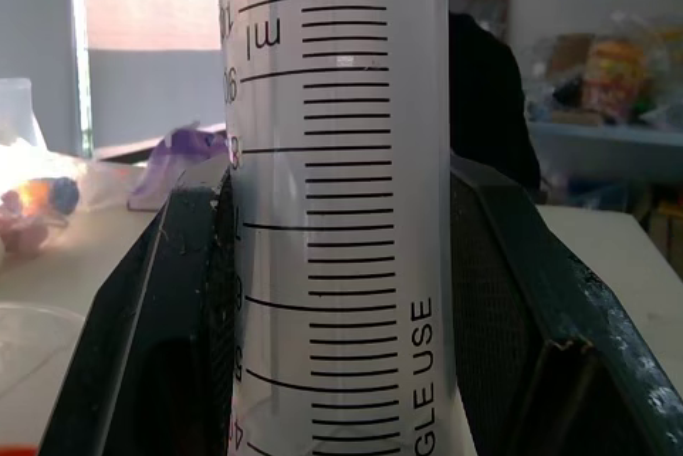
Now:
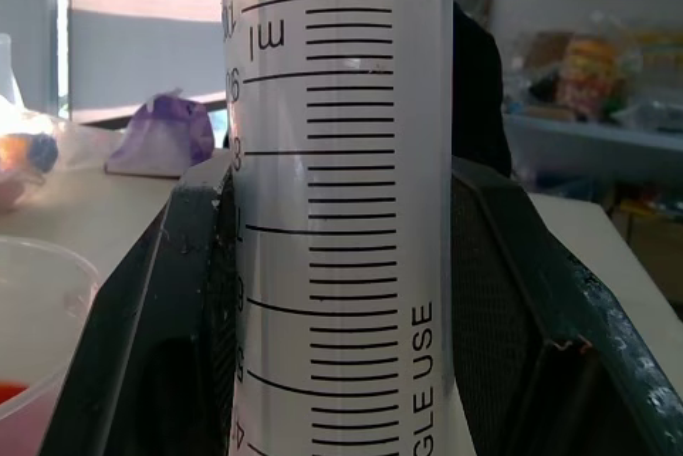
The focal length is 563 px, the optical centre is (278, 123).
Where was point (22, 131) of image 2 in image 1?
[43, 175]
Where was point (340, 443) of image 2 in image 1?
moved
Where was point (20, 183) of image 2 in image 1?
[43, 228]
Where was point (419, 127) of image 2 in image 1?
moved
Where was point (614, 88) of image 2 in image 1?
[641, 89]
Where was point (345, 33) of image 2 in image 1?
moved
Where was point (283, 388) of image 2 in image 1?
moved
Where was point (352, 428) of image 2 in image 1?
moved
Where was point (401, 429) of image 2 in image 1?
moved
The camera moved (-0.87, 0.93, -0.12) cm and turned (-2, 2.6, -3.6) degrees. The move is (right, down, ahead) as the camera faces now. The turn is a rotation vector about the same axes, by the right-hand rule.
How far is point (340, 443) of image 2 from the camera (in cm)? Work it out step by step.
In image 1: it moved, so can't triangulate
Depth by eye ≈ 8.1 cm
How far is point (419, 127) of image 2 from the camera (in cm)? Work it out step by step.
In image 1: it moved, so can't triangulate
Depth by eye ≈ 8.1 cm
